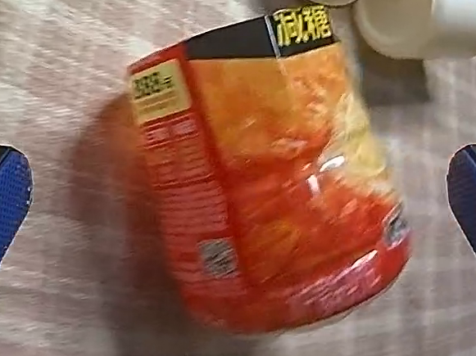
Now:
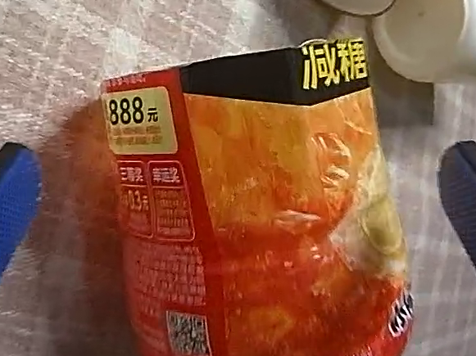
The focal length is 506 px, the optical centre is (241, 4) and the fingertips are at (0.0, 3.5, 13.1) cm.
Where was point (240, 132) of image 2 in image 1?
[236, 84]
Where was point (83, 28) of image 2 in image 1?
[104, 37]
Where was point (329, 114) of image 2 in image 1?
[303, 64]
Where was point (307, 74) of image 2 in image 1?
[280, 34]
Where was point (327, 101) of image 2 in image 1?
[299, 54]
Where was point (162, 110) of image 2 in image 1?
[175, 76]
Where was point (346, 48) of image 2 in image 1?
[310, 14]
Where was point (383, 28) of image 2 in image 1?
[364, 17]
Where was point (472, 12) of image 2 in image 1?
out of view
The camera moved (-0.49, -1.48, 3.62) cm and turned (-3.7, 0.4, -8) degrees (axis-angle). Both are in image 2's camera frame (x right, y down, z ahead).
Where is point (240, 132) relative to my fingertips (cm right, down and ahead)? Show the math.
In image 1: (236, 84)
Lens distortion: small
With the camera's turn undone = (236, 84) rotated by (3.7, -0.4, 8) degrees = (224, 49)
Parallax in y = 49 − 132 = -83 px
Pixels from centre = 49 − 4 = 45 px
Depth = (focal length × move down − pixels from centre × move ahead) / parallax = (506 × (-1.48) − 45 × 3.62) / (-83) = (-748.88 − 162.9) / (-83) = -911.78 / (-83) = 11.0 cm
Right of the camera = (x − centre x) × depth / focal length = (240 − 241) × 11.0 / 506 = 0.0 cm
Down from the camera = (y − centre y) × depth / focal length = (132 − 4) × 11.0 / 506 = 2.8 cm
From the fingertips = (right, down, depth) − fingertips = (0.0, 2.8, 11.0) − (0.0, 3.5, 13.1) = (0.0, -0.7, -2.1) cm
Between the fingers? maybe
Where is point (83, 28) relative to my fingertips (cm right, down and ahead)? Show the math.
In image 1: (104, 37)
Lens distortion: small
With the camera's turn undone = (104, 37) rotated by (3.7, -0.4, 8) degrees = (99, -15)
Parallax in y = -15 − 28 = -43 px
Pixels from centre = -15 − 4 = -19 px
Depth = (focal length × move down − pixels from centre × move ahead) / parallax = (506 × (-1.48) − (-19) × 3.62) / (-43) = (-748.88 − (-68.78)) / (-43) = -680.1 / (-43) = 15.8 cm
Right of the camera ≈ -5.1 cm
Down from the camera ≈ 0.8 cm
From the fingertips = (right, down, depth) − fingertips = (-5.1, 0.8, 15.8) − (0.0, 3.5, 13.1) = (-5.1, -2.7, 2.7) cm
Between the fingers? no
